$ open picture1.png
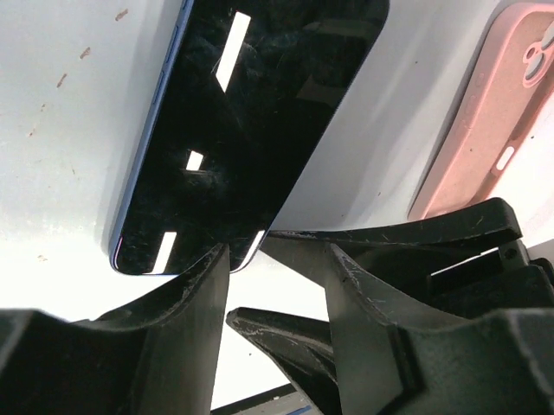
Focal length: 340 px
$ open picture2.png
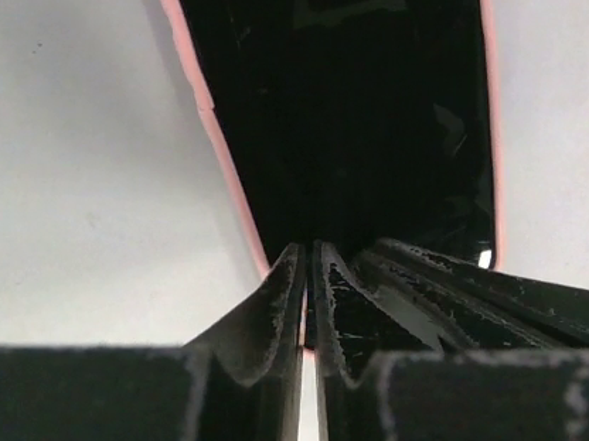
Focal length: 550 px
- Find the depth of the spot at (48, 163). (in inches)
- 5.2 inches
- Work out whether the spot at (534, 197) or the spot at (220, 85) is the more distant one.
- the spot at (534, 197)
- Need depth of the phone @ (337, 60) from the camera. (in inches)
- 5.3 inches
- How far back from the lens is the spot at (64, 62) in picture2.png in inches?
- 4.8 inches
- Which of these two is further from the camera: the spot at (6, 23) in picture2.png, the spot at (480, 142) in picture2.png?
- the spot at (480, 142) in picture2.png
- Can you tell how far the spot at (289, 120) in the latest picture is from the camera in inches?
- 5.5 inches
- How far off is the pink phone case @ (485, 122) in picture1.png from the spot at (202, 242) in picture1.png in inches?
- 7.6 inches
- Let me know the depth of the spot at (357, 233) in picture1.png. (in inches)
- 6.7 inches
